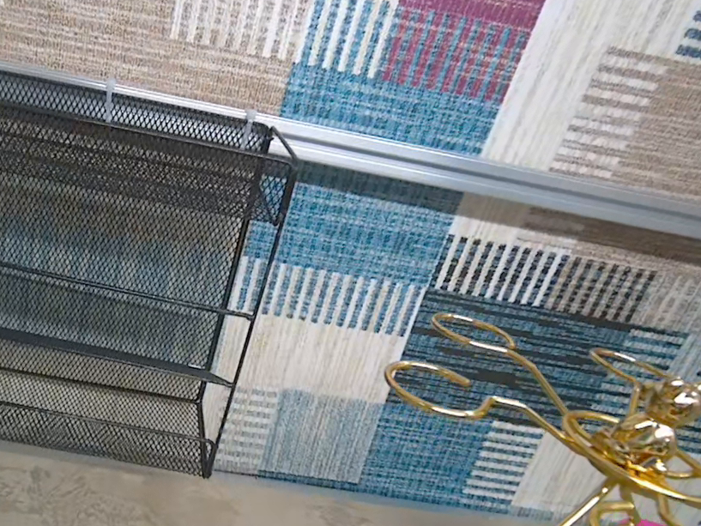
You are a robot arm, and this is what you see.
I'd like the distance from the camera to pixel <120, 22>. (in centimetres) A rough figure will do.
I'd estimate 52 centimetres.
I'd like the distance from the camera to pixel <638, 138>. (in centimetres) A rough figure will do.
I'd estimate 73 centimetres.
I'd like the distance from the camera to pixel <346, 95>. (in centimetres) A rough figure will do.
I'd estimate 62 centimetres.
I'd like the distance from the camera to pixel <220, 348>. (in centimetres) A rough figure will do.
I'd estimate 67 centimetres.
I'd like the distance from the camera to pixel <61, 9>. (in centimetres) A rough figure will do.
I'd estimate 49 centimetres.
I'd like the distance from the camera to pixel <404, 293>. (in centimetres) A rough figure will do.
I'd estimate 72 centimetres.
